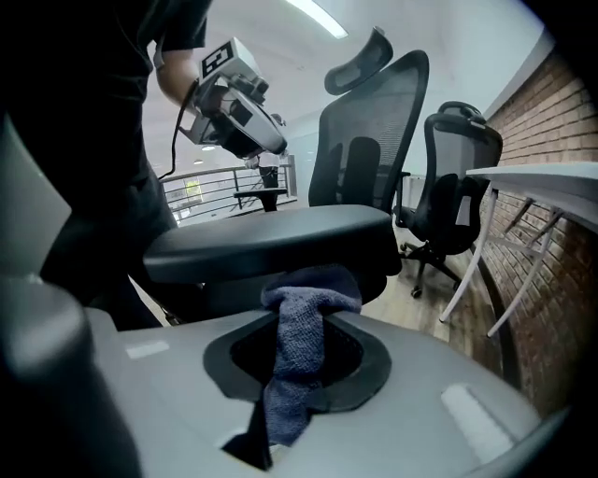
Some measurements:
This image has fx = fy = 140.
**Question:** How far away does the blue-grey cloth @ [310, 297] sit from the point where this was shot? I need it in m. Round it.
**Answer:** 0.09

**Question:** How far away does the dark padded armrest @ [271, 244] sit from the point where this was shot? I need it in m. Round it.
**Answer:** 0.08

**Question:** Work out how far the surface at [429, 195] is from the camera's viewpoint. I need it in m. Round it.
**Answer:** 0.57

**Question:** Which object, the surface at [290, 106] or the surface at [286, 236], has more distance to the camera?
**Answer:** surface at [290, 106]

**Question:** By what amount is the surface at [389, 279] deeper than the surface at [247, 114]? I need it in m. Round it.
**Answer:** 0.77

**Question:** What distance is there between the dark padded armrest @ [271, 244] and the blue-grey cloth @ [310, 297]? I need it in m. Round it.
**Answer:** 0.04

**Question:** What's the depth of the surface at [250, 109] in this frame? I need it in m. Round it.
**Answer:** 0.13

**Question:** How much distance lies between the surface at [429, 195] and the surface at [389, 279], point to point? I need it in m. Round it.
**Answer:** 0.62

